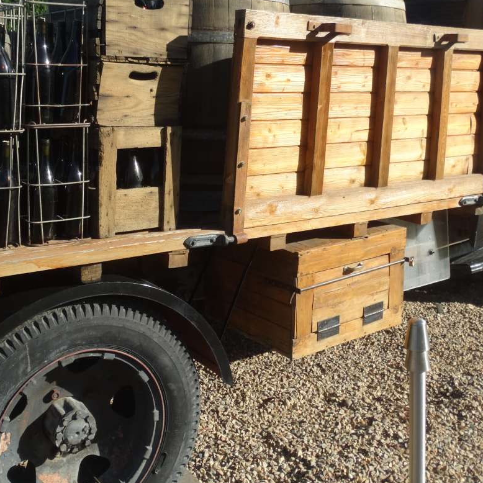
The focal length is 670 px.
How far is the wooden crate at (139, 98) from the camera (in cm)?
253.5
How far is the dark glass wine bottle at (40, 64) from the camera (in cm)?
243.2
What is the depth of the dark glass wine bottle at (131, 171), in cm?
267.0
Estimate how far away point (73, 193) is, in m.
2.455
